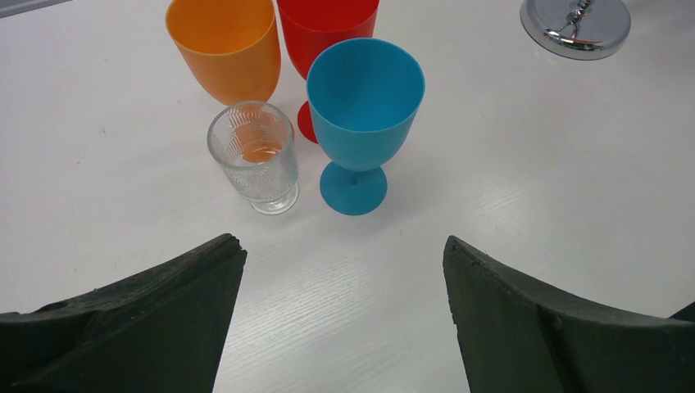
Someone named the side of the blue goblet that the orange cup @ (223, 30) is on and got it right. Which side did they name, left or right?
Left
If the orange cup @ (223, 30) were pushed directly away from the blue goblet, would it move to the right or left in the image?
Left
